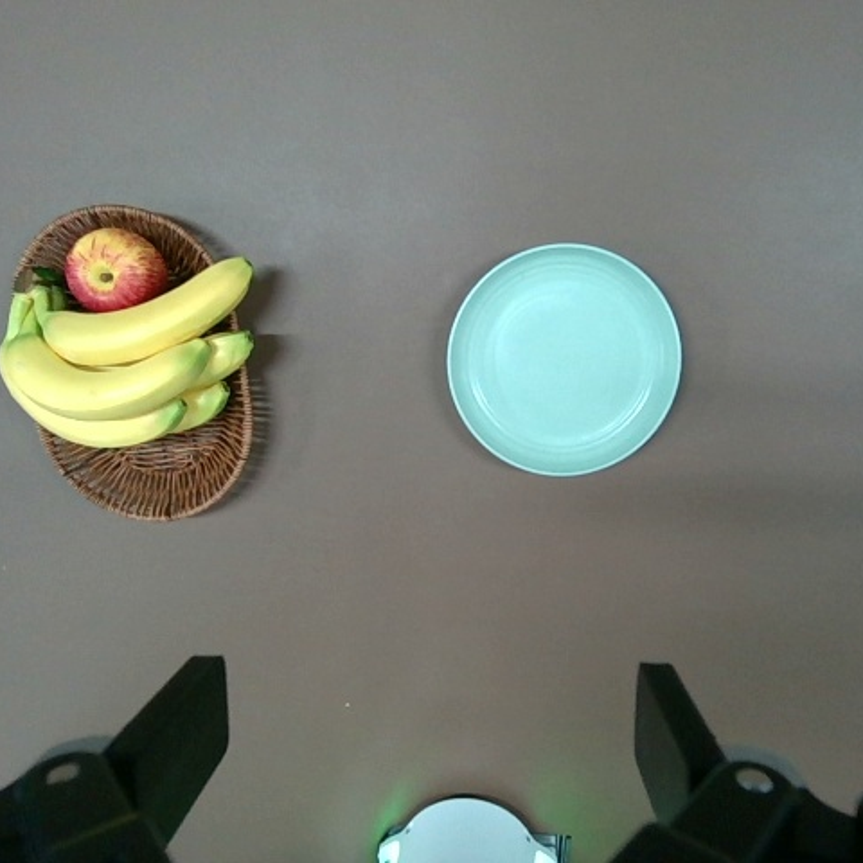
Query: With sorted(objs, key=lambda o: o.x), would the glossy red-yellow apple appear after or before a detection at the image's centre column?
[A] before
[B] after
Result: A
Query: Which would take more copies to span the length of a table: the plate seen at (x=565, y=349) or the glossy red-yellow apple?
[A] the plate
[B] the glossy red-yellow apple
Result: B
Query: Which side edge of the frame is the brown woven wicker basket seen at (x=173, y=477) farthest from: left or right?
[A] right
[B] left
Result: A
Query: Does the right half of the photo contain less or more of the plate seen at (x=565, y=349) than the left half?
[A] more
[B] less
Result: A
